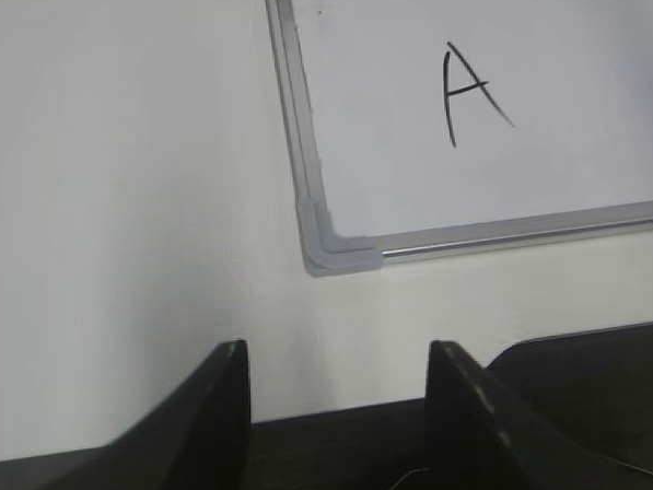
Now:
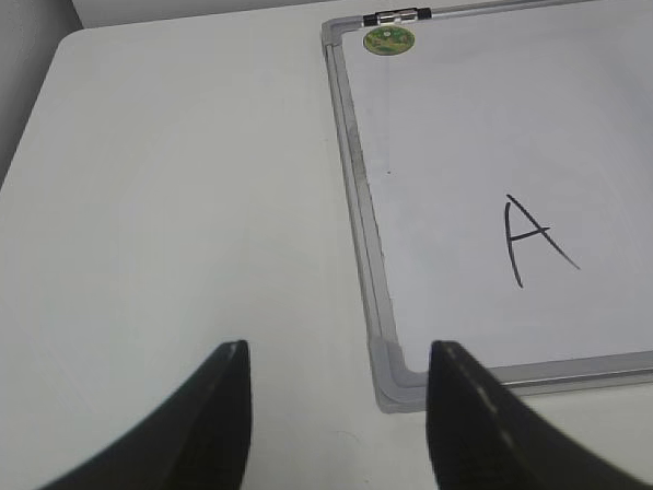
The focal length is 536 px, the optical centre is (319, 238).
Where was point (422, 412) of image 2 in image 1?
[349, 276]
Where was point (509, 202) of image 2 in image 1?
[448, 52]
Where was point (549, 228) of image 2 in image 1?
[488, 82]
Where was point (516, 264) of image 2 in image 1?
[452, 121]
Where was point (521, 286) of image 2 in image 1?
[454, 145]
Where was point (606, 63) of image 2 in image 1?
out of view
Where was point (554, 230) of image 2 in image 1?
[491, 84]
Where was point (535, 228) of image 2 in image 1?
[474, 81]
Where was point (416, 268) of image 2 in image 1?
[347, 126]
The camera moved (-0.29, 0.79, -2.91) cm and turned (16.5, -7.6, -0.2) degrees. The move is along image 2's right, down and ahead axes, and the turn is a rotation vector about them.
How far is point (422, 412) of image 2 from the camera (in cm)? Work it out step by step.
In image 1: (349, 276)
Lens distortion: small
Corrected for the turn = (349, 276) rotated by (-16.5, 7.6, 0.2) degrees = (426, 442)
Shift in y = 442 - 412 = 30 px
Pixels from centre = 442 - 238 = 204 px
Depth = (focal length * move down - pixels from centre * move ahead) / shift = (536 * 0.79 - 204 * (-2.91)) / 30 = (423.44 - (-593.64)) / 30 = 1017.08 / 30 = 33.9 cm
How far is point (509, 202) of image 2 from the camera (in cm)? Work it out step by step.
In image 1: (448, 52)
Lens distortion: small
Corrected for the turn = (448, 52) rotated by (-16.5, 7.6, 0.2) degrees = (517, 210)
Shift in x = 517 - 509 = 8 px, too small to triangulate
Depth by eye: about 43.4 cm
